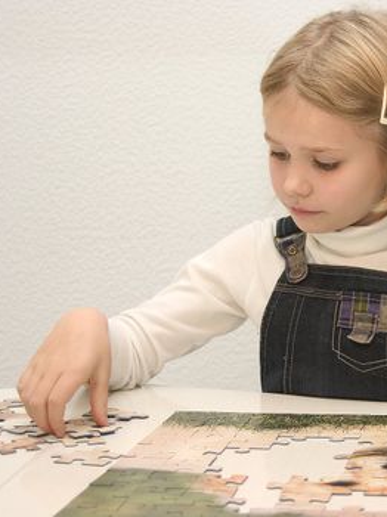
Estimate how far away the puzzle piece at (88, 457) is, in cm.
103.6
